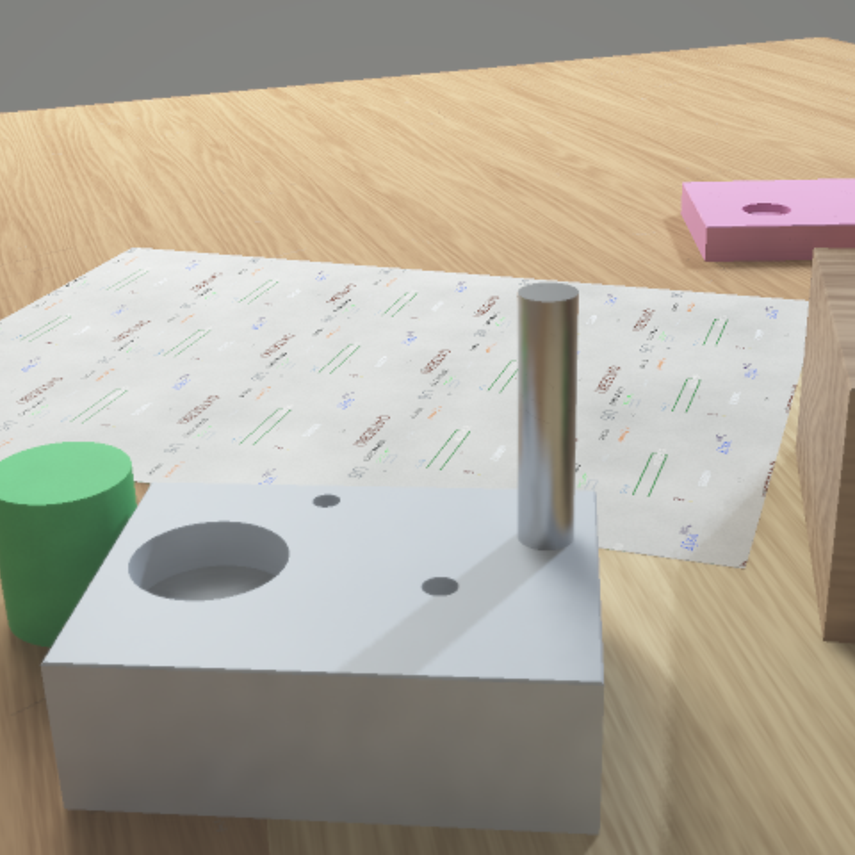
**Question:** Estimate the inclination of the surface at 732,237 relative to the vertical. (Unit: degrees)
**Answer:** 0

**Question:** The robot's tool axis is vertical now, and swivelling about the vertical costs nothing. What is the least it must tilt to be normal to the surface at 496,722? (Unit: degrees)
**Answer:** 90

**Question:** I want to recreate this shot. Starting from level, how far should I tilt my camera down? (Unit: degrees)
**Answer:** 24

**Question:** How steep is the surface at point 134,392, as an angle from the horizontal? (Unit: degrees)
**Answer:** 0

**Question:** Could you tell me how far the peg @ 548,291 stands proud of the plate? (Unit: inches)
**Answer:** 2

